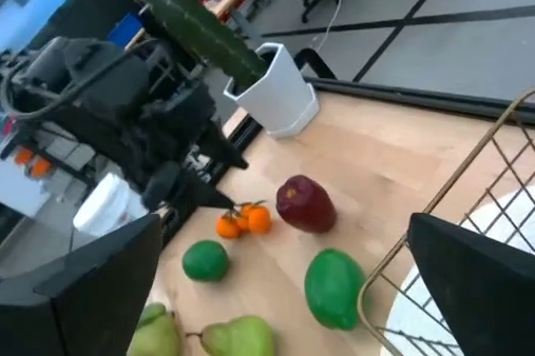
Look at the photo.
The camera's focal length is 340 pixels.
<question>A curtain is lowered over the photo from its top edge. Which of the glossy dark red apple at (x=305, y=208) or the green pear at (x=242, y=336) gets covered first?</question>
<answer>The glossy dark red apple</answer>
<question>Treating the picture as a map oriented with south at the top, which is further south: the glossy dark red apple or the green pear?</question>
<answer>The glossy dark red apple</answer>
